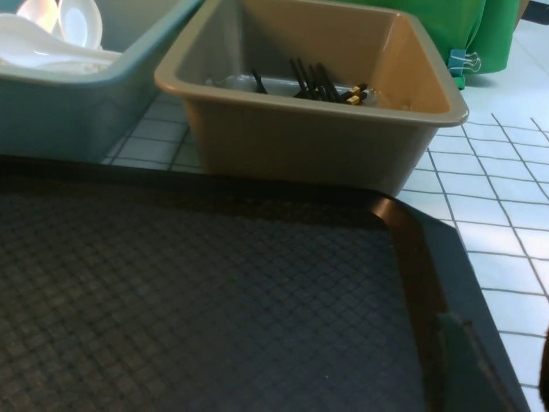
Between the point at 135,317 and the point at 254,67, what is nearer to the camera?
the point at 135,317

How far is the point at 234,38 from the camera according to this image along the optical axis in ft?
1.964

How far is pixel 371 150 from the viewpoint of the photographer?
387 millimetres

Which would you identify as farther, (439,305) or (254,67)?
(254,67)

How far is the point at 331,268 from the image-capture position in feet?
1.106

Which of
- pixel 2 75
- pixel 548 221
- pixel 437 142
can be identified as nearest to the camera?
pixel 2 75

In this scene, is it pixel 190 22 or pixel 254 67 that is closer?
pixel 190 22

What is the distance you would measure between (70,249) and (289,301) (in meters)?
0.144

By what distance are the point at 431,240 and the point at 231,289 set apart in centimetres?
13.8

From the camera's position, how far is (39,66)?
0.441 meters

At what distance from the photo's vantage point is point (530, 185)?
473 millimetres

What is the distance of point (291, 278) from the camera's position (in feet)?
1.076

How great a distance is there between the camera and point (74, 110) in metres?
0.386

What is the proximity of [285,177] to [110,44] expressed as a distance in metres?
0.326

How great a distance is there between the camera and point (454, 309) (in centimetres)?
29.0

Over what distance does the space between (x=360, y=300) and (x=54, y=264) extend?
18.8 cm

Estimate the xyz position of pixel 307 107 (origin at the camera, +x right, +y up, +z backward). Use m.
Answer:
(0.023, 0.067, -0.354)

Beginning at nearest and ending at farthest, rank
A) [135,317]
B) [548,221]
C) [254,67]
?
[135,317] → [548,221] → [254,67]

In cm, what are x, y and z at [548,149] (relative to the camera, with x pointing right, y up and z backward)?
(29.4, 6.1, -53.8)

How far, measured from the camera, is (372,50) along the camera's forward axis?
60.4 cm

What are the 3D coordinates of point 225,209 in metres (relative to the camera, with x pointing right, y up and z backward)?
(-0.036, -0.002, -0.386)

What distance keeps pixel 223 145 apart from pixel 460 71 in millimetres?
376

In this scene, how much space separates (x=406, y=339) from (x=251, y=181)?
0.178 m
